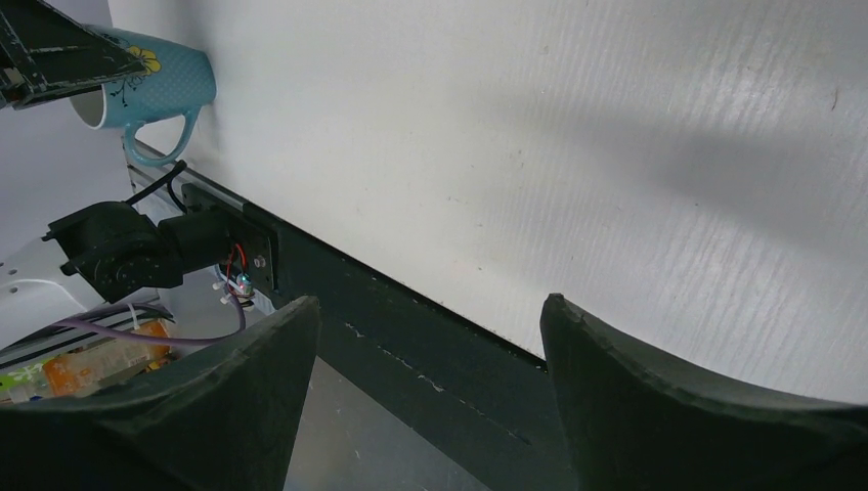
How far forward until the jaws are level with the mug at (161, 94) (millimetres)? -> It's 277 millimetres.
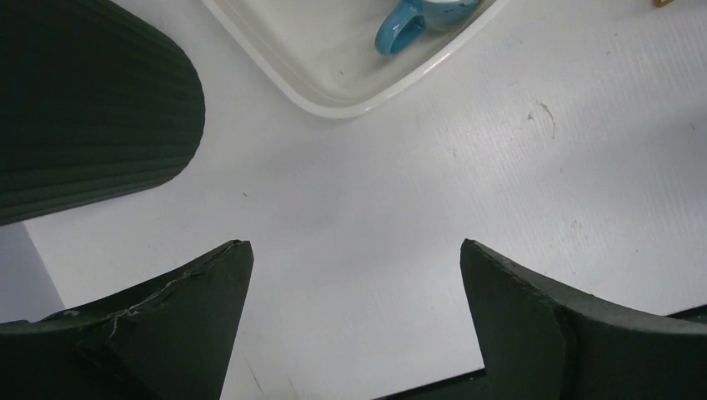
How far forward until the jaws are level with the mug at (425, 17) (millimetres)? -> It's 213 millimetres.
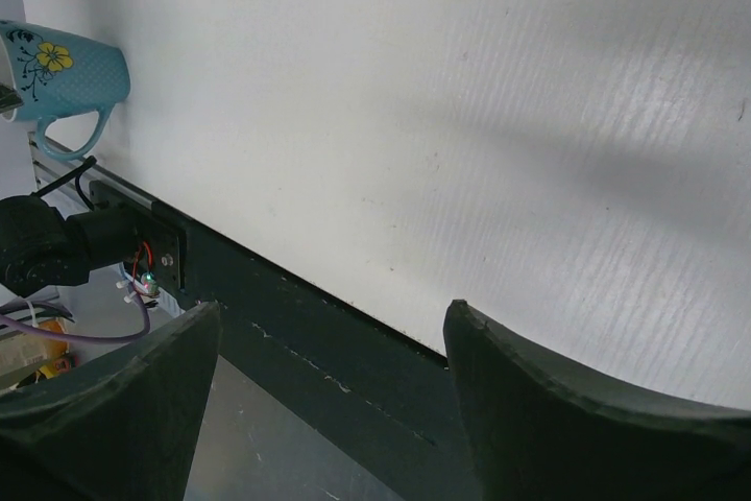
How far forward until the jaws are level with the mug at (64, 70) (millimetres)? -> It's 290 millimetres.
